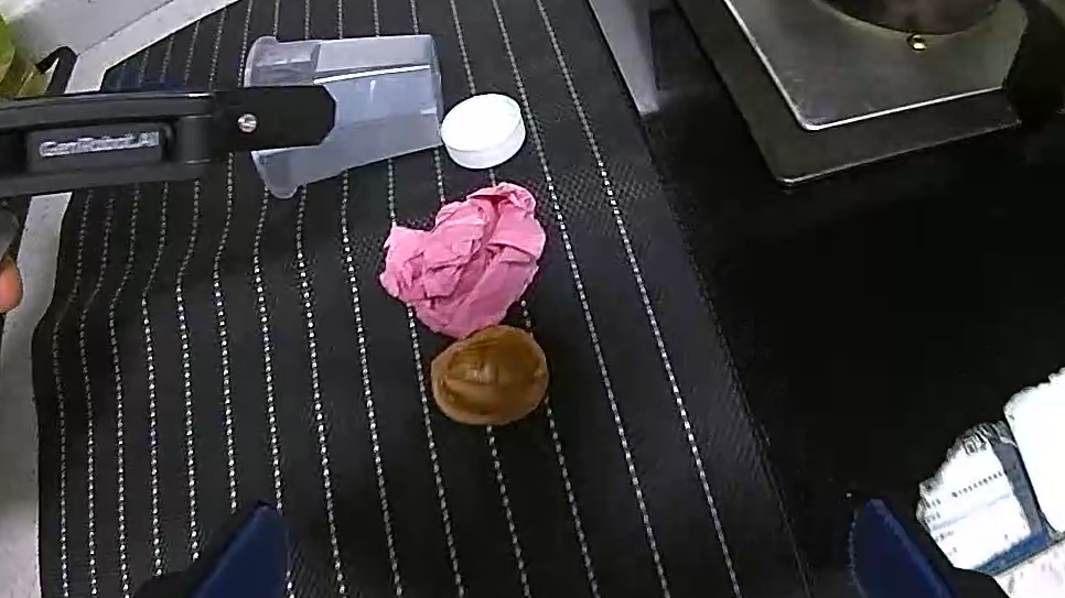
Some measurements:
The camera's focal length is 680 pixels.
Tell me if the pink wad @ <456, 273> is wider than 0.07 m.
No.
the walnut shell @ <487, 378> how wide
Approx. 0.036 m.
